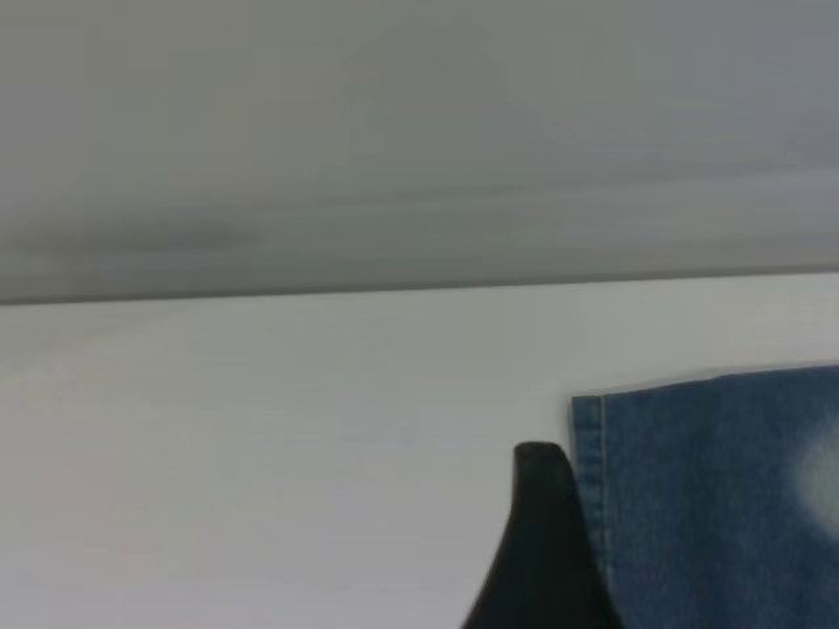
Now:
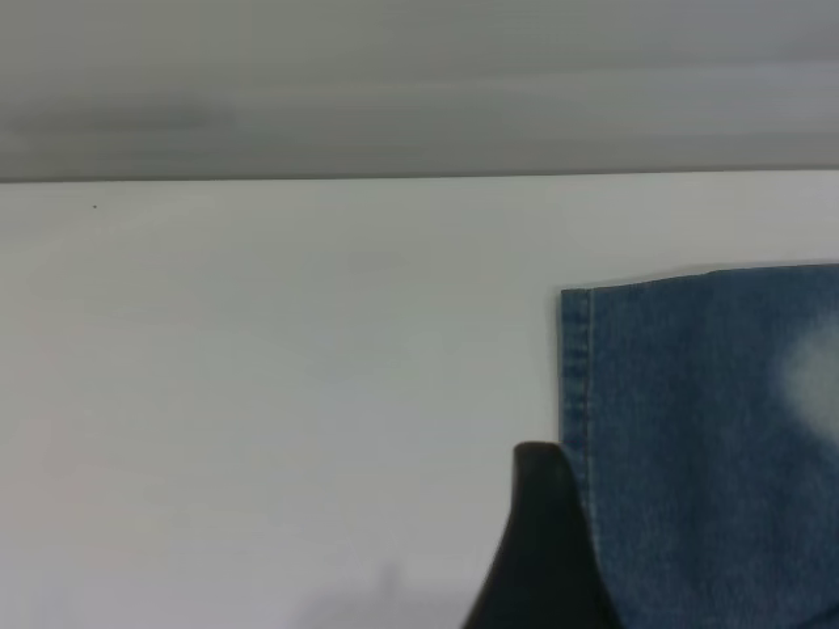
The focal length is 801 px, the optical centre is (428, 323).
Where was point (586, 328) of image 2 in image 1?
[598, 434]
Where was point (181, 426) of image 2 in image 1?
[204, 543]
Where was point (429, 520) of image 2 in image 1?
out of view
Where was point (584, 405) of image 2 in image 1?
[600, 513]
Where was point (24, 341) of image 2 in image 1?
[54, 461]
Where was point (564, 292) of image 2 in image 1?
[575, 399]
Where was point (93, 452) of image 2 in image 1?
[119, 571]
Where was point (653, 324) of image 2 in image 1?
[664, 429]
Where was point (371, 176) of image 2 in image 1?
[386, 288]
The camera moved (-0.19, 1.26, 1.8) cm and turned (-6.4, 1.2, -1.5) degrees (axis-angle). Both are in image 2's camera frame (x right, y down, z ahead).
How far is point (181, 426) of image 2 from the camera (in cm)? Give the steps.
Same point in image 1: (204, 543)
Lens distortion: small
With the camera's turn undone = (204, 543) rotated by (6.4, -1.2, 1.5) degrees = (187, 444)
Parallax in y = 444 - 426 = 18 px
Pixels from centre = 444 - 323 = 121 px
Depth = (focal length * move down - pixels from centre * move ahead) / parallax = (801 * 1.26 - 121 * 1.8) / 18 = (1009.26 - 217.8) / 18 = 791.46 / 18 = 44.0 cm
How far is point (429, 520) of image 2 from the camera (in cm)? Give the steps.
Same point in image 1: out of view, so can't triangulate
Depth by eye: about 42.7 cm
